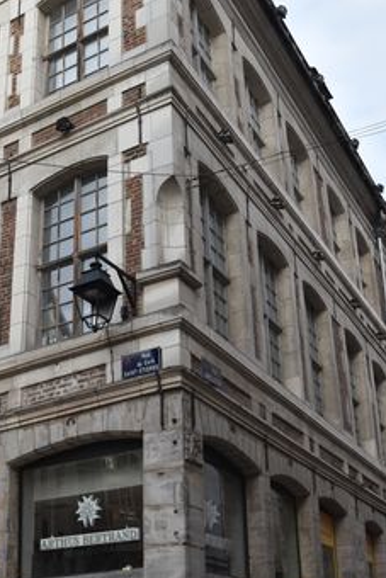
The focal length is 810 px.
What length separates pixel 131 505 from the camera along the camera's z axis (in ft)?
29.3

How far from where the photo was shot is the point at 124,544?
8765 millimetres

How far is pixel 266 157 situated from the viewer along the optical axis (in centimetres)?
1453

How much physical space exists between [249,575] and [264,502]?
982 millimetres

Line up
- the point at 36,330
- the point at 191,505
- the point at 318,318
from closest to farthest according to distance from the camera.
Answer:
1. the point at 191,505
2. the point at 36,330
3. the point at 318,318

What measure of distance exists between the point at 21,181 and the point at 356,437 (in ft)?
28.5

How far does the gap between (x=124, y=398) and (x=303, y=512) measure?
4.59 metres

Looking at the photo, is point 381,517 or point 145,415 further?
point 381,517

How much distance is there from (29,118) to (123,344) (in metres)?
4.32

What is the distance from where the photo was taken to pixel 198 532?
8.51 meters

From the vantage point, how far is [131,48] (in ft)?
37.9

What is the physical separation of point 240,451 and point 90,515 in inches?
85.7

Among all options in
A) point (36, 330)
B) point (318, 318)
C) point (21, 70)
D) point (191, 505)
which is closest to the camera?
point (191, 505)

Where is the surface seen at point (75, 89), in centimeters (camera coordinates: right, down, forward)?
(-167, -280, 1177)

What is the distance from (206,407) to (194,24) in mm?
6456

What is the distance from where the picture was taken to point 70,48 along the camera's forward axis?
12.6m

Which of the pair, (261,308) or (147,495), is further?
(261,308)

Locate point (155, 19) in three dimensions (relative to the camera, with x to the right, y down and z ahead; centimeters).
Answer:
(-52, -363, 1144)

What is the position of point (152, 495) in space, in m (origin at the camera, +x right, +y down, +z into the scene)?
(-0.44, 2.22, 8.53)

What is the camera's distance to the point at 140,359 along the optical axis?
9.17m

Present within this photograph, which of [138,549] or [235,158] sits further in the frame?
[235,158]

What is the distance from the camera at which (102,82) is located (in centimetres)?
1146

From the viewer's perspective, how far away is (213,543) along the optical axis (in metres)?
9.50
